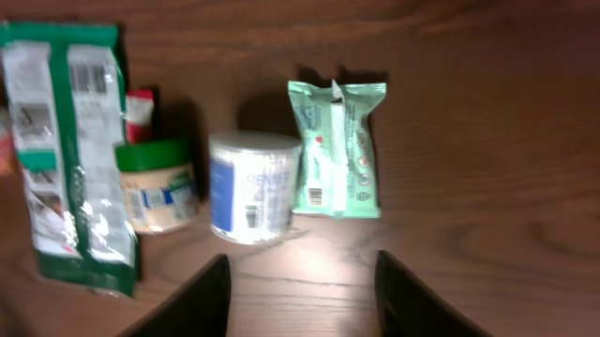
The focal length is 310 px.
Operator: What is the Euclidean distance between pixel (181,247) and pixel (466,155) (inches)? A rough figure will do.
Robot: 12 in.
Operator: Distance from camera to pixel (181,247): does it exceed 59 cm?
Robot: No.
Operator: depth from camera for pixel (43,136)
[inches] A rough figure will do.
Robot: 13 in.
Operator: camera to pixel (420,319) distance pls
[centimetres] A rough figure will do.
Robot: 6 cm.
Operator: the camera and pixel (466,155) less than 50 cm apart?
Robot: Yes.
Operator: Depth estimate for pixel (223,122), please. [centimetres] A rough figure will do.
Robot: 31 cm.
